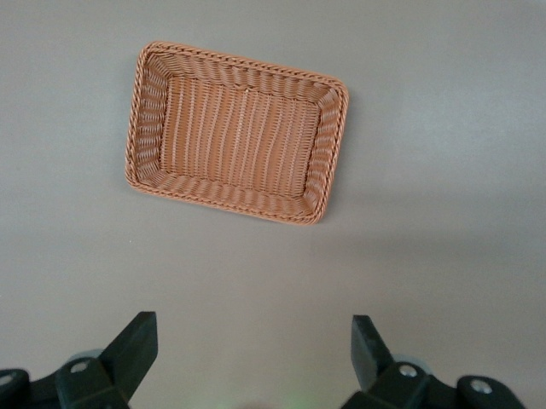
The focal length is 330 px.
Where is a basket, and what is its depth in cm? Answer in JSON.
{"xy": [235, 134], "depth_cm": 59.5}
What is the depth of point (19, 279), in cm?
64.8
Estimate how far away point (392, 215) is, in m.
0.613
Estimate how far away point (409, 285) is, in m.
0.633
